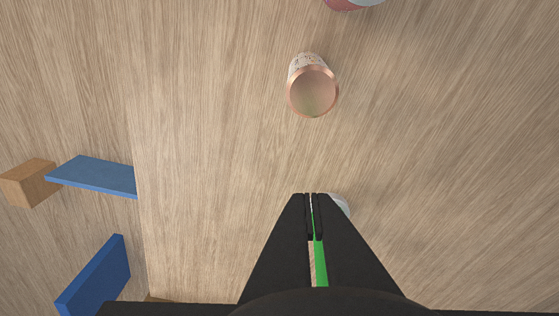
Q: Give the depth of the can @ (310, 86) relative to the camera.
A: ~21.7 cm
Q: Which of these is closer to the viewer: the spot at (129, 183) or the spot at (534, 24)?
A: the spot at (534, 24)
Q: The spot at (424, 60) — depth?
A: ~31.9 cm
Q: Is the separation between the spot at (270, 58) and the camera under 20 cm?
A: no
Q: If I drew a straight line from the spot at (252, 261) to the spot at (424, 60), how long would it be?
A: ~55.7 cm
Q: So how far away from us is the spot at (410, 276) in this picture?
A: ~57.2 cm
Q: Answer this for the image: the spot at (281, 4) closer to the camera than the spot at (252, 261)?
A: yes
Q: How far off is the can @ (310, 86) from the spot at (534, 24)?
A: ~32.5 cm
